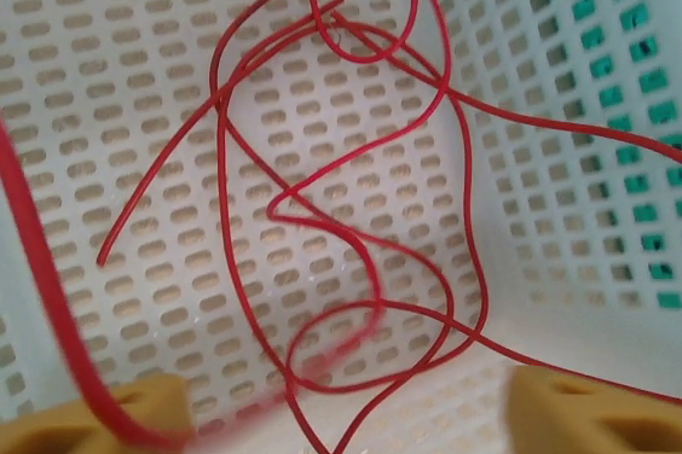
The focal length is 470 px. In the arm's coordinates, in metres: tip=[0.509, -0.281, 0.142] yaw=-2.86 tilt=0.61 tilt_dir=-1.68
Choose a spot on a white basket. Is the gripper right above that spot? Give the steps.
White basket: pixel (102, 40)
Where the gripper would land: (276, 325)
Offset right in the picture ~ -0.072 m
Offset up in the picture ~ 0.115 m
Picture right, in the arm's axes = (cos(yaw), sin(yaw)) = (cos(-2.86), sin(-2.86)) = (-0.961, -0.278)
Picture up, in the arm's axes = (-sin(yaw), cos(yaw)) = (0.278, -0.961)
Move = offset right * picture right + offset up * picture up = -0.072 * (-0.961, -0.278) + 0.115 * (0.278, -0.961) = (0.101, -0.090) m
New position = tip + move = (0.509, -0.281) + (0.101, -0.090) = (0.610, -0.371) m
Distance to move = sqrt(0.101**2 + (-0.090)**2) = 0.135 m
Lined up (within 0.02 m)? 0.135 >= 0.02, so no
